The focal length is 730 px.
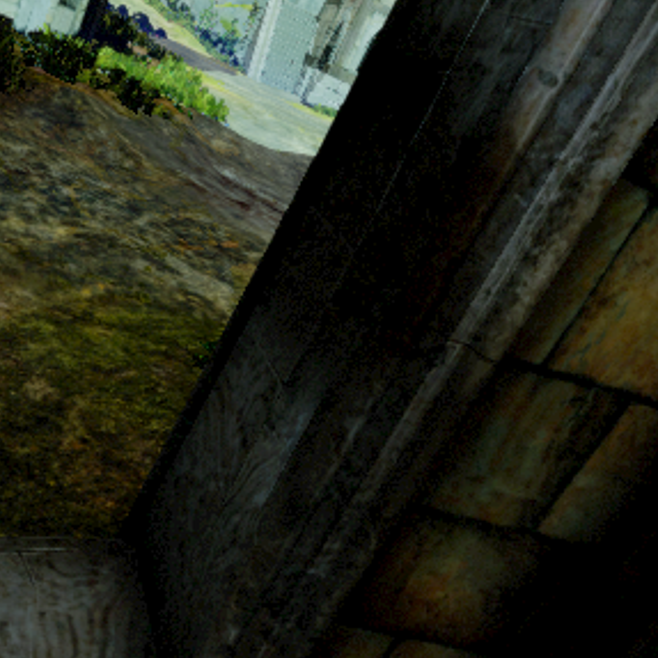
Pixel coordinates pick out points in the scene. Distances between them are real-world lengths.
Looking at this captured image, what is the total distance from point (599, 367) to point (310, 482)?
675mm

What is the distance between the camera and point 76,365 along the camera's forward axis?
3.93 meters

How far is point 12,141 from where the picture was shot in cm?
659

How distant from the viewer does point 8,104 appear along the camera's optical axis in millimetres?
7288

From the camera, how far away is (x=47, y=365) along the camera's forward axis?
3817 mm

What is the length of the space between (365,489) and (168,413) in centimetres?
240

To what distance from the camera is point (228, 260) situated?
6.40 meters

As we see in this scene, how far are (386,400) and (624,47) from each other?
79 centimetres

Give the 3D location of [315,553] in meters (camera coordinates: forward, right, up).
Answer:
(1.71, -0.04, -0.51)

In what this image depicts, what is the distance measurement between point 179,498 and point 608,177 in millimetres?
1457

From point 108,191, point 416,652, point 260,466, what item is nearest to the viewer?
point 260,466

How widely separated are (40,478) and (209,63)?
2928cm

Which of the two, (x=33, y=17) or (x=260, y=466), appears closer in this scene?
(x=260, y=466)

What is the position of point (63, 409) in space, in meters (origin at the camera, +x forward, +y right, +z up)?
(3.59, -1.37, -0.41)

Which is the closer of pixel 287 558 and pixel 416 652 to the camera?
pixel 287 558

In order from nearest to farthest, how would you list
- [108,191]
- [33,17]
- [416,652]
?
[416,652] → [108,191] → [33,17]

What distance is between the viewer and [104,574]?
7.28 feet

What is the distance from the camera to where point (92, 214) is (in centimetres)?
588

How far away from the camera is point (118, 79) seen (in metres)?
10.1

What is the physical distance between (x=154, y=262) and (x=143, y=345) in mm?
1317

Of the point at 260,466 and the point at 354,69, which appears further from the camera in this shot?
the point at 354,69

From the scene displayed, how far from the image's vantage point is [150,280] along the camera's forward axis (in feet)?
16.9

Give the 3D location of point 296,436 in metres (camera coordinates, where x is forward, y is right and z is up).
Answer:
(1.75, -0.09, -0.25)
